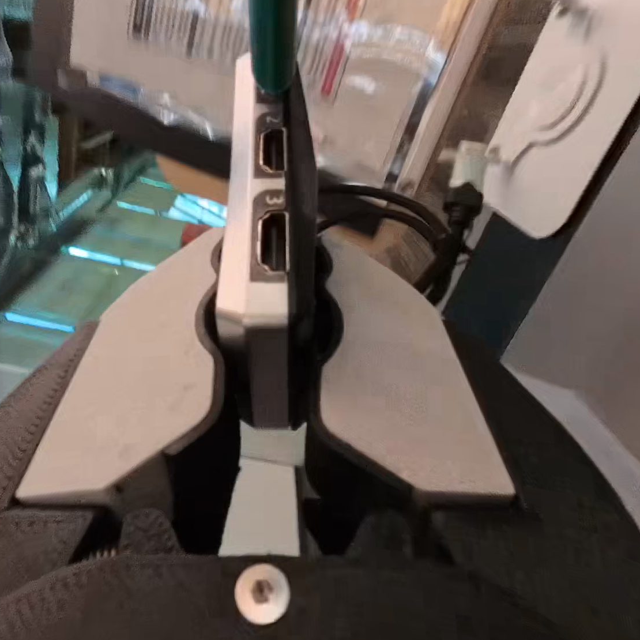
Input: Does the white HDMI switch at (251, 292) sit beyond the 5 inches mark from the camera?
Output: Nope
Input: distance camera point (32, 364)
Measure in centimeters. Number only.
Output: 325.7
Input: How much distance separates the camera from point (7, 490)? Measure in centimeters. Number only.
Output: 6.3
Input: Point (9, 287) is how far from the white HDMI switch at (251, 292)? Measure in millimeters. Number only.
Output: 5109
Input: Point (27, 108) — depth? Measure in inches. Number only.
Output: 139.8
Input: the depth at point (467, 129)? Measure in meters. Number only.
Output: 0.636
